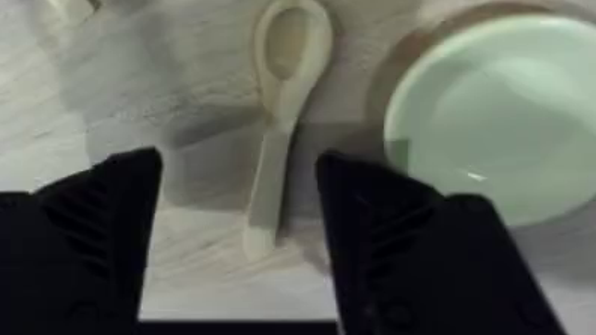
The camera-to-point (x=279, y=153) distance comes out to 8.2 inches.
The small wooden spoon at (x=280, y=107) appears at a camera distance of 7.8 inches.
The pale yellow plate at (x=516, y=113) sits 7.6 inches from the camera.
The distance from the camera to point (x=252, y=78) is 7.6 inches.
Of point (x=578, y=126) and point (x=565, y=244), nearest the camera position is point (x=578, y=126).
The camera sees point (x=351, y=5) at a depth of 7.0 inches.
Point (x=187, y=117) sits 8.0 inches from the camera.
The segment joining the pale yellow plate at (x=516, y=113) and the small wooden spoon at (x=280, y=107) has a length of 3.1 inches.
